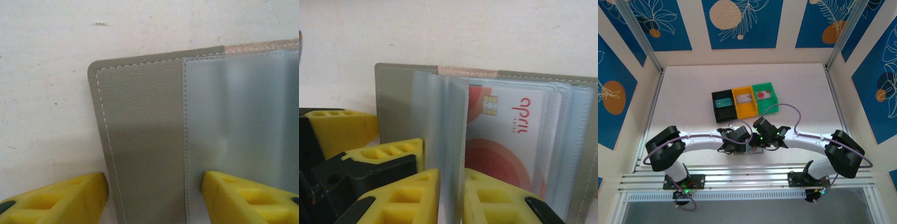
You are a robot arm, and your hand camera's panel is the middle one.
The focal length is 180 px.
From fingertips to the white credit card at (x=504, y=135), what's the distance? Tell me briefly.
Answer:
3.8 centimeters away.
